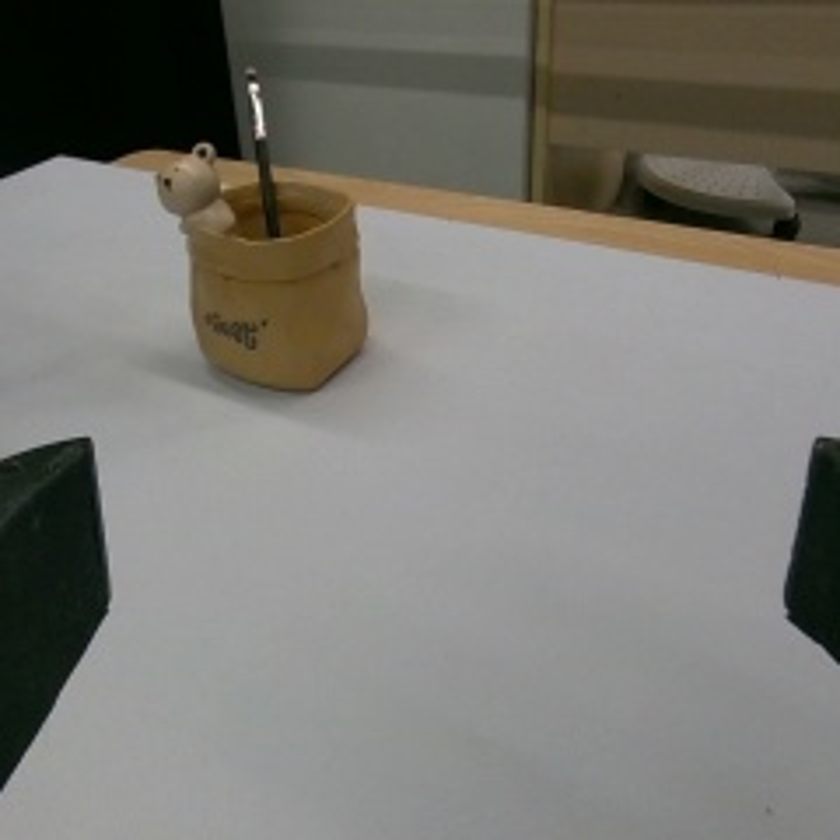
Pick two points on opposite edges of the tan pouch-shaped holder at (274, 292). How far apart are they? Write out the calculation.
Physical size ≈ 7.7 cm
Edges: (189, 291), (357, 282)
Size in the image = √((357 − 189)² + (291 − 282)²) = 168 px
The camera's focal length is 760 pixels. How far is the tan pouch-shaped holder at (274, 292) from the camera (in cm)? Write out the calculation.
Depth = focal length × physical size / size in the image = 760 × 7.7 / 168 = 34.8 cm
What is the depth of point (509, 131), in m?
1.528
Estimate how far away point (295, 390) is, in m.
0.357
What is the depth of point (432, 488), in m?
0.296
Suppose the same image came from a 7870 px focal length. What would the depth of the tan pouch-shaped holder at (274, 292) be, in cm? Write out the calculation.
Depth = focal length × physical size / size in the image = 7870 × 7.7 / 168 = 360.7 cm
